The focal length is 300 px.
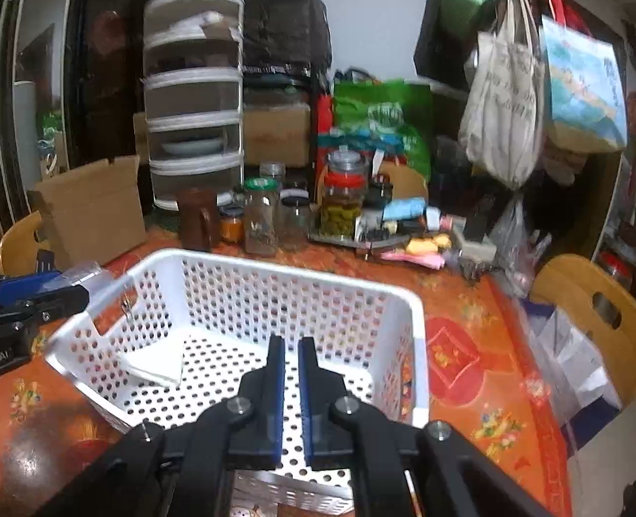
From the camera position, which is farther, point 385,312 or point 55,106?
point 55,106

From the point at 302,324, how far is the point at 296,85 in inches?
33.75

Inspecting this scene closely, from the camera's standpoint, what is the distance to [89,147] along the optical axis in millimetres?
805

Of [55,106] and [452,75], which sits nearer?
[452,75]

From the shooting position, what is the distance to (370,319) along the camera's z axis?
1.019 feet

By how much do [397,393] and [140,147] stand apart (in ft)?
4.103

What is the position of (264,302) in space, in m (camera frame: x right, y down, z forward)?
(-0.062, 0.050, 0.339)

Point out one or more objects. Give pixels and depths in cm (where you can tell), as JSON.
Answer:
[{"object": "white perforated basket", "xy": [415, 313], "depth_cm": 26.2}, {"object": "clear plastic bag", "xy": [90, 274]}]

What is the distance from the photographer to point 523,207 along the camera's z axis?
72.7 centimetres

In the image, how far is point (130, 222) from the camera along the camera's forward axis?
0.550m

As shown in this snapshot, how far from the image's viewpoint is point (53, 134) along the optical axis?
1176mm

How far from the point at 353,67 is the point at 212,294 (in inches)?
49.48

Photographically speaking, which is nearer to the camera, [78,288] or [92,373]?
[78,288]

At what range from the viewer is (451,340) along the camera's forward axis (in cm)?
40.7

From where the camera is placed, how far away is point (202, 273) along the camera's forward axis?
0.337m

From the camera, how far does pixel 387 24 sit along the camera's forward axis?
1050 mm

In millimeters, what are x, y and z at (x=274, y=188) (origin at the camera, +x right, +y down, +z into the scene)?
(-80, -130, 542)

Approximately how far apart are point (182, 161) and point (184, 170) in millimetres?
24
